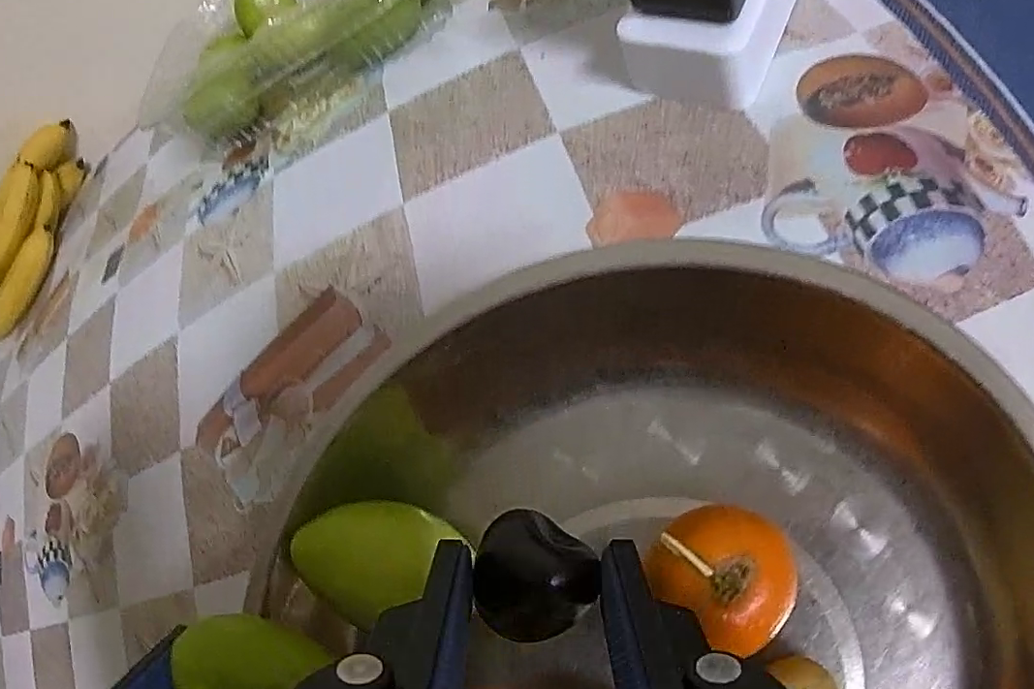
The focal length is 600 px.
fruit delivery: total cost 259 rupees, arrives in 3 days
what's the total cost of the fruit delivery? the total cost is 259 rupees.
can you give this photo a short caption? a gripper holds a dark, glossy fruit over a bowl of fruit on a checked tablecloth.
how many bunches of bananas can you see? there's one bunch of bananas.
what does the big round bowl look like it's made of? it looks like it's made of shiny metal, probably stainless steel.
